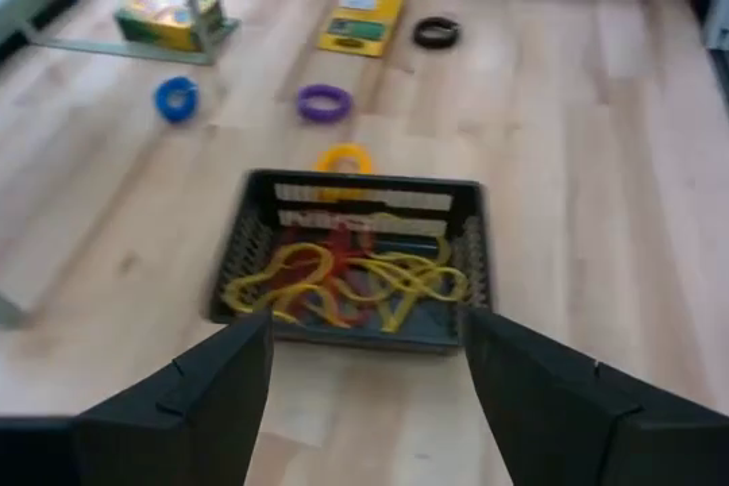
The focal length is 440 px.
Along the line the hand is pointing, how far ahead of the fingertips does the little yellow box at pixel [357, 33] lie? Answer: Approx. 42.8 centimetres
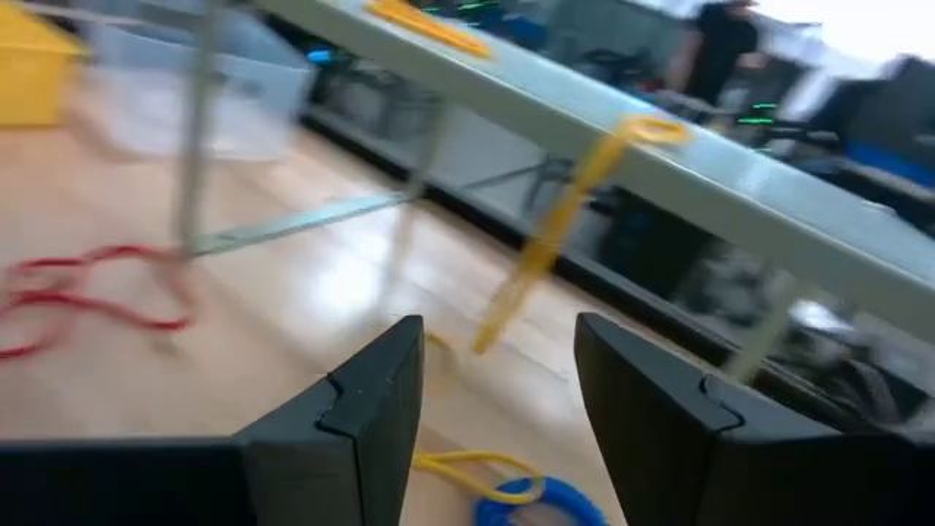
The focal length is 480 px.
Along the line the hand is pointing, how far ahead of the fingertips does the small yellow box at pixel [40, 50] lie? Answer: Approx. 22.3 centimetres
